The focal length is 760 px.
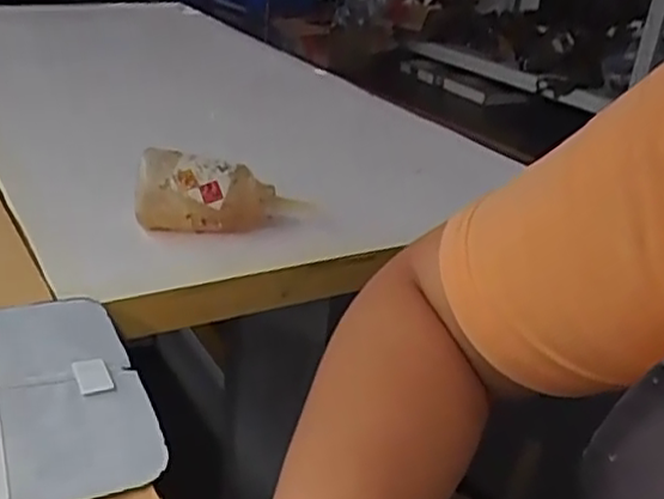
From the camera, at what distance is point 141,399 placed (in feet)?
1.385

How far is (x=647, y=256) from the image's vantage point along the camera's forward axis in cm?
25.2

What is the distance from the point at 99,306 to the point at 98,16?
98.5 centimetres

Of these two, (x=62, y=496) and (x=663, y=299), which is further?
(x=62, y=496)

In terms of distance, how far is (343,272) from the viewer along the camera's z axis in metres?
0.612

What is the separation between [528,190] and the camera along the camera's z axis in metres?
0.308

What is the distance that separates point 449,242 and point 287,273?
0.887 ft

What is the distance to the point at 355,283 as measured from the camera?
622 millimetres

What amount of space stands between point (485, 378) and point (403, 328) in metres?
0.047

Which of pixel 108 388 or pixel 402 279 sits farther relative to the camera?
pixel 108 388

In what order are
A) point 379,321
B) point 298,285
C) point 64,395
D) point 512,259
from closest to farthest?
point 512,259 → point 379,321 → point 64,395 → point 298,285

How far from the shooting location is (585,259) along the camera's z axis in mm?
273

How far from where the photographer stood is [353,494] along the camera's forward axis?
0.893 feet

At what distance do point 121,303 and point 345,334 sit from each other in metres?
0.229

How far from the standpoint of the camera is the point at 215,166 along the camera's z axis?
59.3 cm

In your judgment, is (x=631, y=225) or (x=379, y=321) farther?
(x=379, y=321)

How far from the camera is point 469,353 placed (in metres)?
0.332

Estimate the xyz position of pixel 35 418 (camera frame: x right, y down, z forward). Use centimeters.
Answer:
(-16.2, 9.2, 40.1)

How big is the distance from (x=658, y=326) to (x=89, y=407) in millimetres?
297

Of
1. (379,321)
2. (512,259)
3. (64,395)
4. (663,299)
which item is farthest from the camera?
(64,395)

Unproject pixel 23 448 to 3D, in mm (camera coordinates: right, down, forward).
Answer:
(-159, 102, 378)

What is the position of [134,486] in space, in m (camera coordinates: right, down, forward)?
(-0.096, 0.115, 0.362)

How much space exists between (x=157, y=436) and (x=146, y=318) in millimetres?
157
